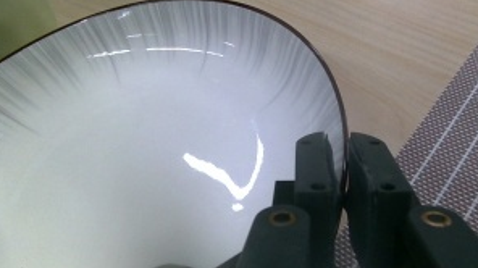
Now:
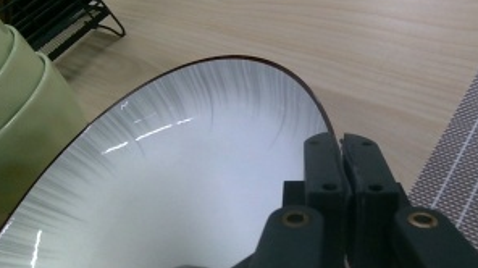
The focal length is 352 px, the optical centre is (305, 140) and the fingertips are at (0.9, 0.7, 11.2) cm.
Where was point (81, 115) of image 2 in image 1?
[52, 16]
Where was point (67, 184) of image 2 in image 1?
[21, 88]
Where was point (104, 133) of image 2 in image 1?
[76, 41]
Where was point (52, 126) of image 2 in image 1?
[17, 19]
